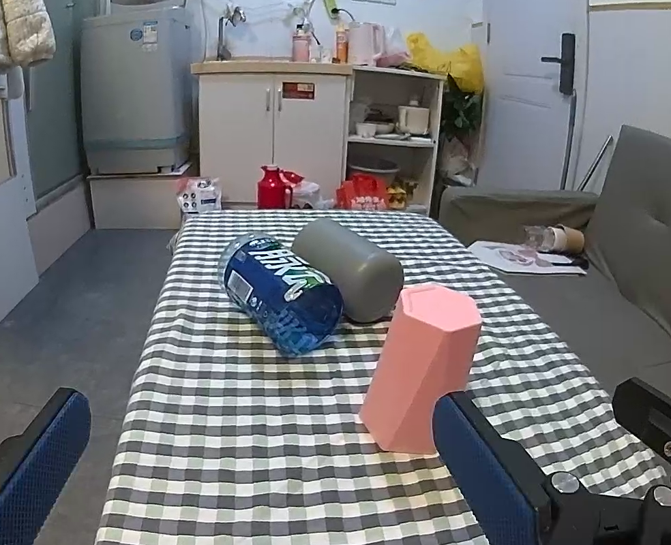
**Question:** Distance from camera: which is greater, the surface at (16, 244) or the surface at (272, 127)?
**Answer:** The surface at (272, 127) is deeper.

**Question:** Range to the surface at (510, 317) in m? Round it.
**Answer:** Roughly 0.43 m from the viewpoint.

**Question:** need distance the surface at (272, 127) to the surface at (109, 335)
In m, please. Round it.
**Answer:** approx 1.24 m

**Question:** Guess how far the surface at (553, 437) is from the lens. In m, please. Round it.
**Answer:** Roughly 0.27 m from the viewpoint.

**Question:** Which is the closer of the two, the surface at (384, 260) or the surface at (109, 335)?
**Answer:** The surface at (384, 260) sits closer.

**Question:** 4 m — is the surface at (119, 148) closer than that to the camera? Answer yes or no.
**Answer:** yes

